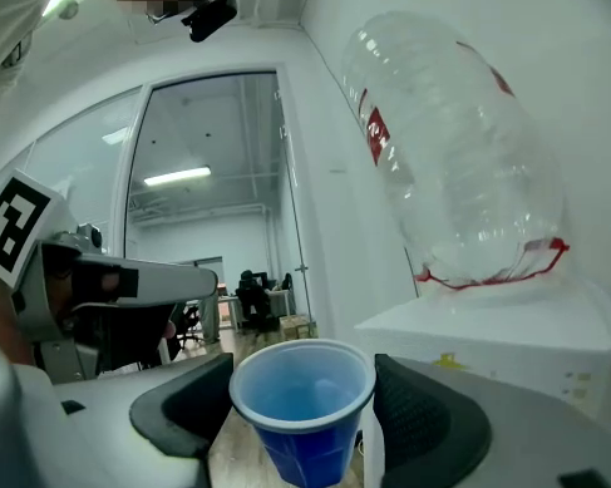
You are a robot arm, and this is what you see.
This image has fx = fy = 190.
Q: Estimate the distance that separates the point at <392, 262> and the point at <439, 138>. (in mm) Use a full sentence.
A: Measured in 3D, the distance from the point at <392, 262> to the point at <439, 138> is 551 mm.
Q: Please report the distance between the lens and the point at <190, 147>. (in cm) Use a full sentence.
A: The distance between the lens and the point at <190, 147> is 312.8 cm.
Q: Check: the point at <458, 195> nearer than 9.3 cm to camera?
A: no
